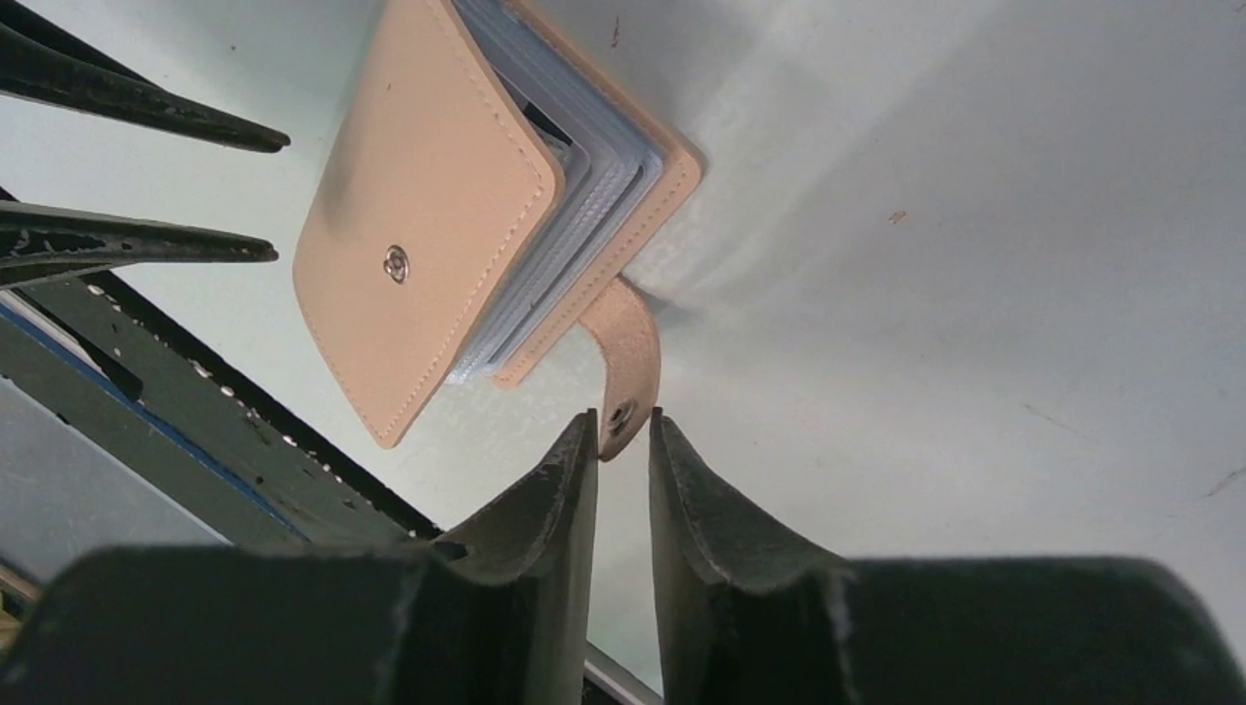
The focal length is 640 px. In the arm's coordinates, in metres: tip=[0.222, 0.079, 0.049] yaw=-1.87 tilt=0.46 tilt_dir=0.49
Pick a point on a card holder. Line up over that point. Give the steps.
Card holder: pixel (438, 197)
Where the gripper would land: (662, 350)
Gap right in the picture ≈ -0.039 m
Gap up in the picture ≈ 0.051 m
Picture right, in the arm's axes = (cos(yaw), sin(yaw)) = (cos(-1.87), sin(-1.87)) = (-0.295, -0.956)
Picture up, in the arm's axes = (-sin(yaw), cos(yaw)) = (0.956, -0.295)
Move = gap right × picture right + gap up × picture up = -0.039 × (-0.295, -0.956) + 0.051 × (0.956, -0.295) = (0.060, 0.022) m
Goal = tip + move = (0.222, 0.079) + (0.060, 0.022) = (0.282, 0.101) m
Distance to move = √(0.060² + 0.022²) = 0.064 m
Already lined up (within 0.02 m)? 0.064 ≥ 0.02, so no
